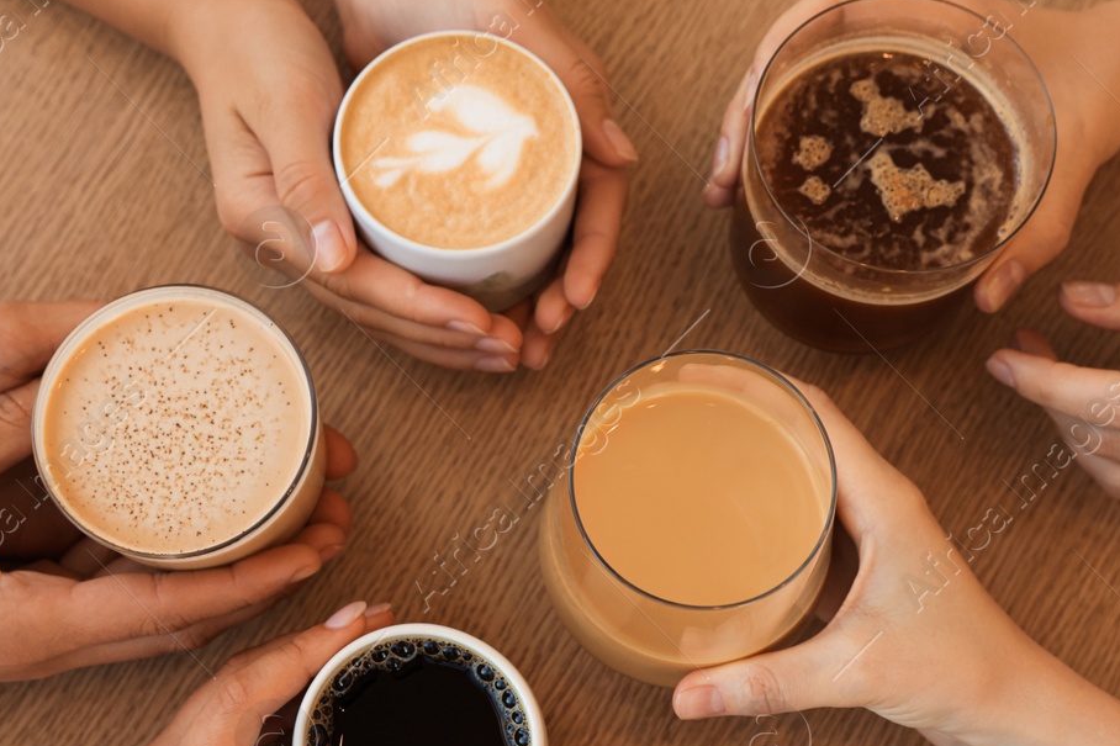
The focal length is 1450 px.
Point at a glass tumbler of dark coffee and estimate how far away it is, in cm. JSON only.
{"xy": [885, 170], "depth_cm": 43.1}
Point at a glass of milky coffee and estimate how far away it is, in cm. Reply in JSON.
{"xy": [691, 517], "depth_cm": 43.1}
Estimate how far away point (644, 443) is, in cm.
43.1
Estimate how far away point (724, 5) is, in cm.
49.9
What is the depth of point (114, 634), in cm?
43.1
